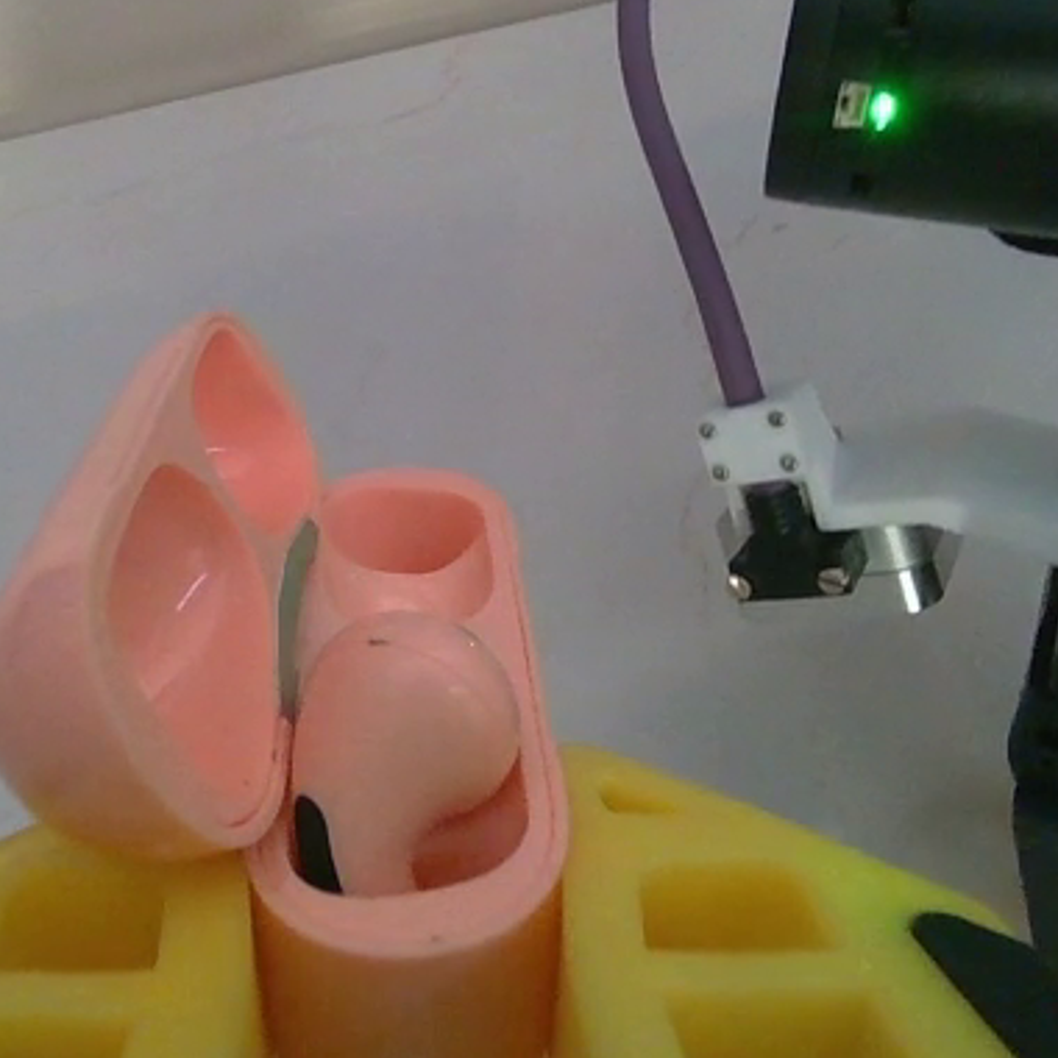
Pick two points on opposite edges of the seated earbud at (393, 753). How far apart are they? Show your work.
Real size ≈ 1.3 cm
Opposite edges: (310, 683), (463, 813)
Size in the image = √((463 − 310)² + (813 − 683)²) = 201 px
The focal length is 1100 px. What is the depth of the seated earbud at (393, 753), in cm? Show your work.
Depth = focal length × real size ÷ size in the image = 1100 × 1.3 ÷ 201 = 7.1 cm
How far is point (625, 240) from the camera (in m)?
0.45
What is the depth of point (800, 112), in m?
0.17
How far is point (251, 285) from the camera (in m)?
0.42
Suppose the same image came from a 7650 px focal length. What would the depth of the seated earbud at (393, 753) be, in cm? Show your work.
Depth = focal length × real size ÷ size in the image = 7650 × 1.3 ÷ 201 = 49.5 cm
